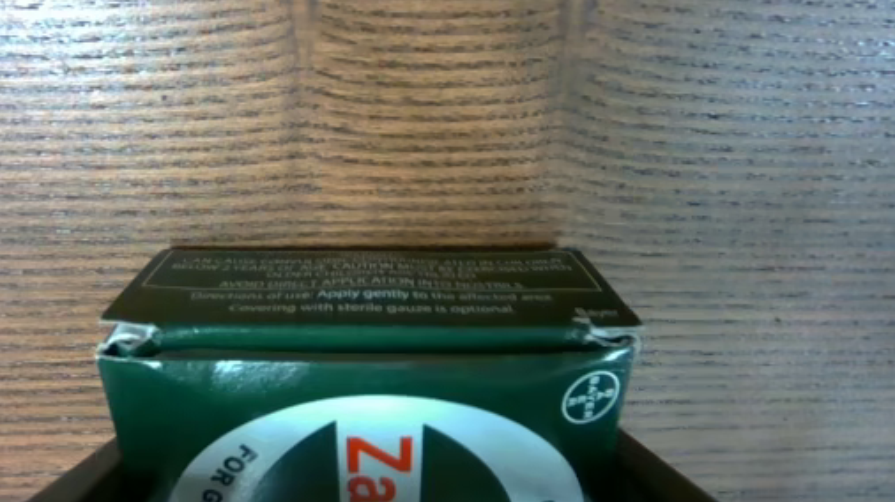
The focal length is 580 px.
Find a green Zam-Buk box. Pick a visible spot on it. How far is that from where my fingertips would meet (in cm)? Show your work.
Where the fingertips would meet: pixel (376, 434), depth ≈ 9.5 cm
Green Zam-Buk box: pixel (365, 396), depth ≈ 6.7 cm
Forward = object depth - fingertip depth = 6.7 - 9.5 = -2.8 cm
Right of the fingertips ≈ -0.1 cm
Down from the fingertips ≈ -1.5 cm
Distance = √(forward² + right² + down²) = √((-2.8)² + (-0.1)² + (-1.5)²) = 3.2 cm
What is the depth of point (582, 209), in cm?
8.9
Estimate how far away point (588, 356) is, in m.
0.07
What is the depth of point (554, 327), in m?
0.07
